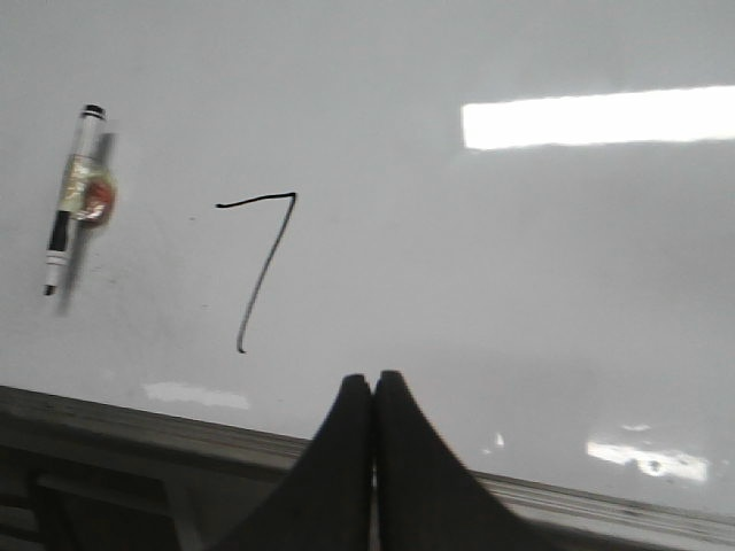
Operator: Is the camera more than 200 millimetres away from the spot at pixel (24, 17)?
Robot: yep
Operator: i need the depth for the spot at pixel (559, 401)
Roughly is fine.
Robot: Around 285 millimetres.
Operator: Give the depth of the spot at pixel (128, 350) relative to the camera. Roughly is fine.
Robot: About 377 millimetres.
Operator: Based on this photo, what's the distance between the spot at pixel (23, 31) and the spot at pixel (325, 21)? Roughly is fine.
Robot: I'd say 301 millimetres.
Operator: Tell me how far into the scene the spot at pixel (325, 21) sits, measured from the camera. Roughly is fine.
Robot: I'd say 404 millimetres.
